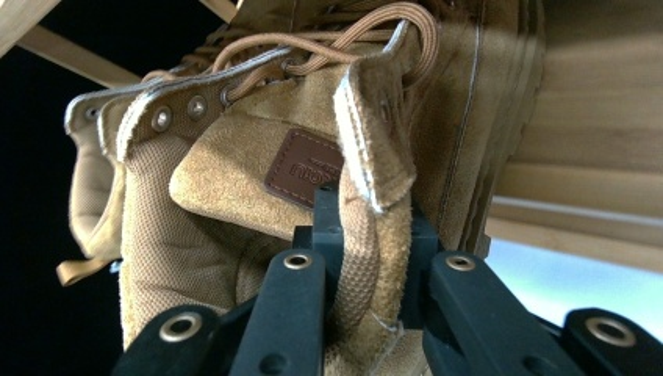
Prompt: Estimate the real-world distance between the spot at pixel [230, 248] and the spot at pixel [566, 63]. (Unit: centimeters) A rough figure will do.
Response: I'd say 20cm.

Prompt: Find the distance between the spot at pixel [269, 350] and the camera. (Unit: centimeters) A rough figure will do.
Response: Around 5cm.

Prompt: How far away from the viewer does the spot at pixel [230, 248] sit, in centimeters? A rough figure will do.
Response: Around 15cm.

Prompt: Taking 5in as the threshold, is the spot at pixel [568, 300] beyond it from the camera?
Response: Yes.

